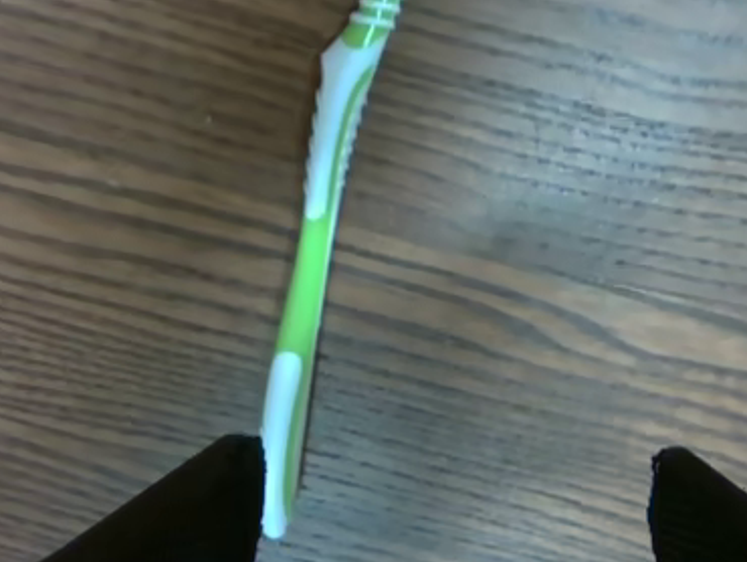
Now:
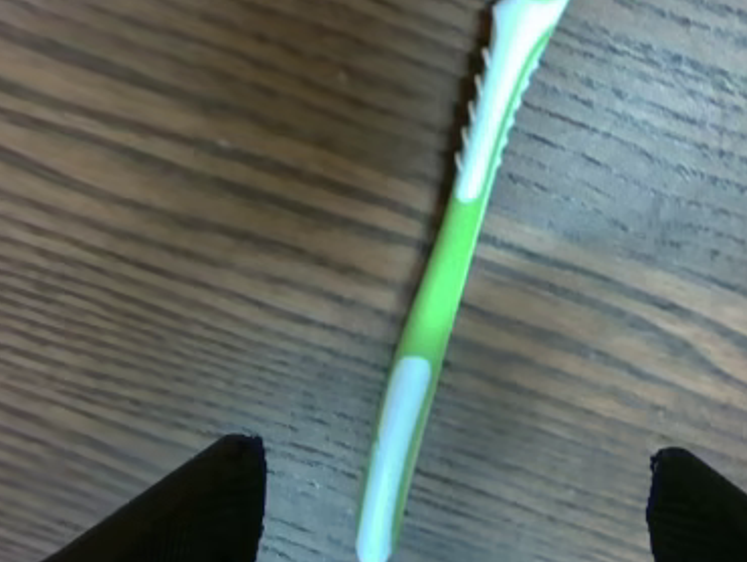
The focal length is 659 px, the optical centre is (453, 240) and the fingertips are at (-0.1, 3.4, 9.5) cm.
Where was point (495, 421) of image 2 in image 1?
[371, 403]
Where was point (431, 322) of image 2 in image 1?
[298, 321]
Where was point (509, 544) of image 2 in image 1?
[395, 508]
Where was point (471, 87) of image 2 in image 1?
[309, 124]
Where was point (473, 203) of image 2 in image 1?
[321, 218]
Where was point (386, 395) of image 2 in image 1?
[267, 386]
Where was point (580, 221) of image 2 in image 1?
[425, 227]
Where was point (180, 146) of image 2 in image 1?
[77, 188]
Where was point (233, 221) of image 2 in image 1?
[129, 248]
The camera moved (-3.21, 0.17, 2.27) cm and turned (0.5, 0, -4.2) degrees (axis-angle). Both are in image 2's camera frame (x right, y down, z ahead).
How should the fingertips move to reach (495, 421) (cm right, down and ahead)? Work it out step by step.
Same point in image 1: (371, 403)
Lens distortion: small
Corrected for the turn = (371, 403) rotated by (-0.5, 0, 4.2) degrees = (359, 403)
Disparity in x = 359 - 495 = -136 px
Pixels from centre = 359 - 453 = -94 px
Depth = (focal length * move right - pixels from centre * move ahead) / disparity = (659 * (-3.21) - (-94) * 2.27) / (-136) = (-2115.39 - (-213.38)) / (-136) = -1902.01 / (-136) = 14.0 cm
Right of the camera = (x - centre x) * depth / focal length = (495 - 453) * 14.0 / 659 = 0.9 cm
Down from the camera = (y - centre y) * depth / focal length = (421 - 240) * 14.0 / 659 = 3.8 cm
Offset = (right, down, depth) - fingertips = (0.9, 3.8, 14.0) - (-0.1, 3.4, 9.5) = (1.0, 0.4, 4.5) cm
Would closing now pinch that exact spot? no
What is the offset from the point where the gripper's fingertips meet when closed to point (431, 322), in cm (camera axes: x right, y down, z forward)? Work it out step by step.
Same point in image 1: (298, 321)
Lens distortion: small
Corrected for the turn = (298, 321) rotated by (-0.5, 0, 4.2) degrees = (292, 315)
Disparity in x = 292 - 431 = -139 px
Pixels from centre = 292 - 453 = -161 px
Depth = (focal length * move right - pixels from centre * move ahead) / disparity = (659 * (-3.21) - (-161) * 2.27) / (-139) = (-2115.39 - (-365.47)) / (-139) = -1749.92 / (-139) = 12.6 cm
Right of the camera = (x - centre x) * depth / focal length = (431 - 453) * 12.6 / 659 = -0.4 cm
Down from the camera = (y - centre y) * depth / focal length = (322 - 240) * 12.6 / 659 = 1.6 cm
Offset = (right, down, depth) - fingertips = (-0.4, 1.6, 12.6) - (-0.1, 3.4, 9.5) = (-0.3, -1.8, 3.1) cm
Would closing now pinch that exact spot? no
